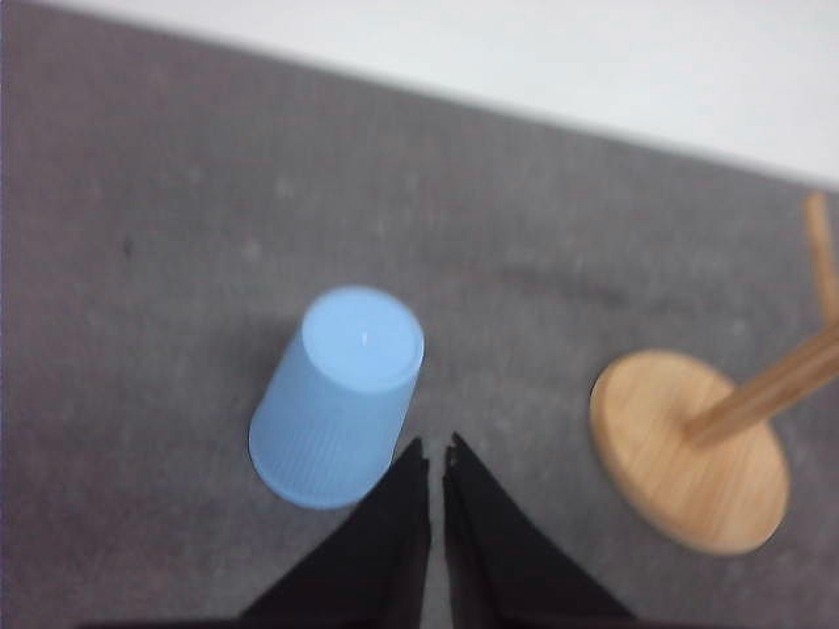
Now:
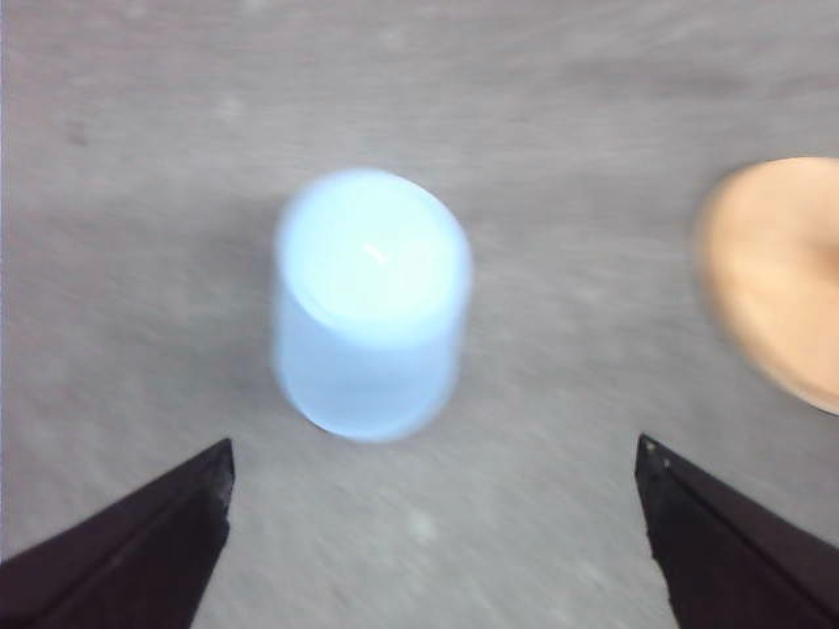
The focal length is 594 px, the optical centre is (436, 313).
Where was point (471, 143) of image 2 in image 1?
[426, 304]
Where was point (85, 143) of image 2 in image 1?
[136, 255]
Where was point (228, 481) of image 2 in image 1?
on the gripper
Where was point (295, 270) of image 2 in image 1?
[305, 335]
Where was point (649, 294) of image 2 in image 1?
[549, 432]
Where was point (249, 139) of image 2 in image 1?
[261, 274]
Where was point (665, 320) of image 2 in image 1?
[559, 453]
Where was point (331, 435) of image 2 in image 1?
[284, 501]
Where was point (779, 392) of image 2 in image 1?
[644, 522]
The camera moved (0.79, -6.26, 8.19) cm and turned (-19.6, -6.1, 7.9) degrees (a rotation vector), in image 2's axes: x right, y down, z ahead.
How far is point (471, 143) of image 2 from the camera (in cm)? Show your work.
Same point in image 1: (426, 304)
Lens distortion: small
With the camera's turn undone = (426, 304) rotated by (19.6, 6.1, -7.9) degrees = (475, 88)
Disparity in y = 88 - 143 = -55 px
Pixels from centre = 88 - 313 = -225 px
Depth = (focal length * move down - pixels from centre * move ahead) / disparity = (594 * (-6.26) - (-225) * 8.19) / (-55) = (-3718.44 - (-1842.75)) / (-55) = -1875.69 / (-55) = 34.1 cm
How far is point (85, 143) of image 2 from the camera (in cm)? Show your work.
Same point in image 1: (136, 255)
Lens distortion: small
With the camera's turn undone = (136, 255) rotated by (19.6, 6.1, -7.9) degrees = (171, 84)
Disparity in x = 171 - 85 = 86 px
Pixels from centre = 171 - 436 = -265 px
Depth = (focal length * move right - pixels from centre * move ahead) / disparity = (594 * 0.79 - (-265) * 8.19) / 86 = (469.26 - (-2170.35)) / 86 = 2639.61 / 86 = 30.7 cm
